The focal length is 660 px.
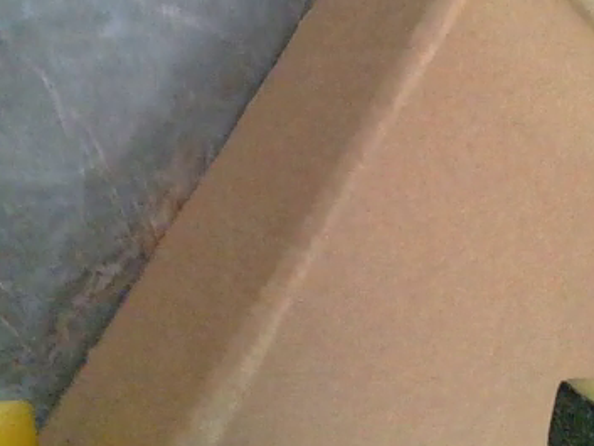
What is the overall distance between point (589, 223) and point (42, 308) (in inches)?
5.23

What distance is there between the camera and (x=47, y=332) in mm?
111

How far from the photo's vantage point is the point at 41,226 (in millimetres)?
106

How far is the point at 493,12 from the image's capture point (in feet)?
0.47

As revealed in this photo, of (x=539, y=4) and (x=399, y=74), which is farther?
(x=539, y=4)

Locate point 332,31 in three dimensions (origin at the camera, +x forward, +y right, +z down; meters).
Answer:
(0.105, 0.006, -0.031)

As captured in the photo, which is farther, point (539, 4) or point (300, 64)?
point (539, 4)

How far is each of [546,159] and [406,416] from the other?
68 mm

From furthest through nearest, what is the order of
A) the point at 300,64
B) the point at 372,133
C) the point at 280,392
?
the point at 280,392 → the point at 300,64 → the point at 372,133

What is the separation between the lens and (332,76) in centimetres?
9.6

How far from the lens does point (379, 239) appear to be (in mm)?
139

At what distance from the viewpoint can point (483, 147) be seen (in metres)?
0.15

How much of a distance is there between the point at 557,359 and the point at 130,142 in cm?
12.6

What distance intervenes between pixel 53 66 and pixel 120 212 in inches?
1.04

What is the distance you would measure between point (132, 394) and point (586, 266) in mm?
128

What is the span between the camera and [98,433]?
93 mm

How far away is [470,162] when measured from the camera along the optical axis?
14.7 centimetres

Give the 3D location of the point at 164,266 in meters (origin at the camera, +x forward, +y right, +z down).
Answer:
(0.109, -0.022, 0.007)

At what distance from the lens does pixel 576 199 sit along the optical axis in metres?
0.17

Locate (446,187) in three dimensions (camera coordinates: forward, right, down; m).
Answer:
(0.146, 0.033, -0.008)

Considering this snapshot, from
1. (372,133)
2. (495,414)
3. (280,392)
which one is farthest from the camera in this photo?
(495,414)
